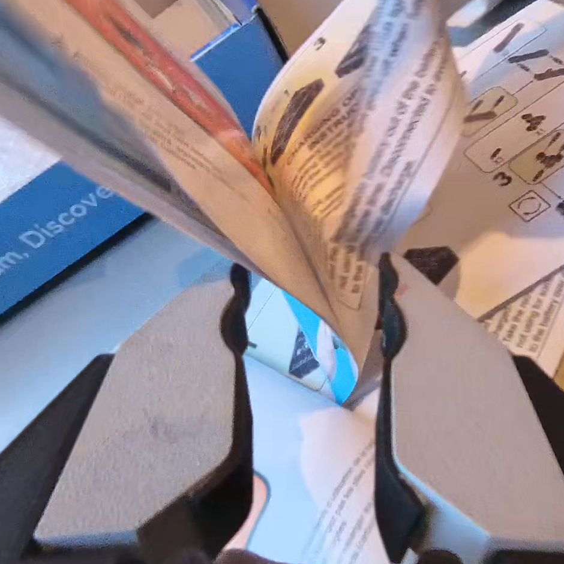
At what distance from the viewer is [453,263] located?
0.623 feet

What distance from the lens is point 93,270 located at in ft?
1.003

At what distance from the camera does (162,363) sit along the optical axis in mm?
92

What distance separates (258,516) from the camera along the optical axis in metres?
0.172

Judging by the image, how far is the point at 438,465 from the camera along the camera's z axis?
69 mm

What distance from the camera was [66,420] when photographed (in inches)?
3.20

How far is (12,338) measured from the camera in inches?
12.21

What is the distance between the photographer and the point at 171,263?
10.87 inches
